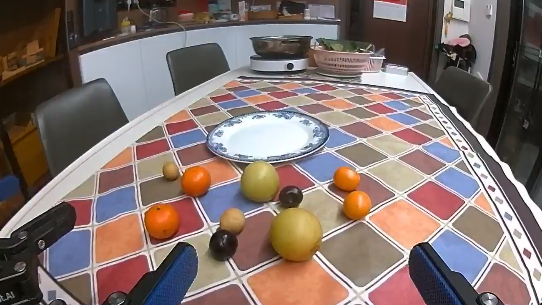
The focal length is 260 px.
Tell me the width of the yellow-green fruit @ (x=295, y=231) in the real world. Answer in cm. approx. 4.6 cm
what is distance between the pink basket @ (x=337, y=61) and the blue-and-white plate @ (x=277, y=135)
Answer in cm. approx. 54.8 cm
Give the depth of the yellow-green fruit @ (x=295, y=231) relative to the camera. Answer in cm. approx. 21.5 cm
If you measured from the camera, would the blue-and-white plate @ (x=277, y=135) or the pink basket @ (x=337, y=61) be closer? the blue-and-white plate
